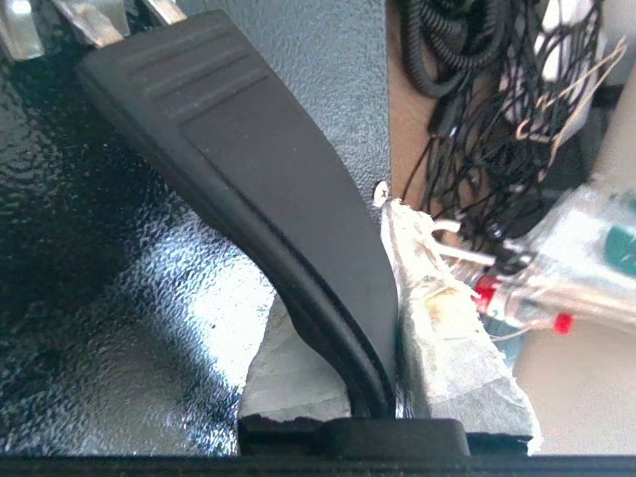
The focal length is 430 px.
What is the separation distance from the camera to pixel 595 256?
20.55 inches

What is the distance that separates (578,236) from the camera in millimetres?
526

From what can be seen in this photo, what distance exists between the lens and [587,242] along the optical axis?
525 mm

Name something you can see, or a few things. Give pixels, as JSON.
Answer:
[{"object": "handle", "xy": [269, 185]}]

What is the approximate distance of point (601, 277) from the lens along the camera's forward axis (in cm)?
52.2

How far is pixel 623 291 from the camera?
0.519 metres
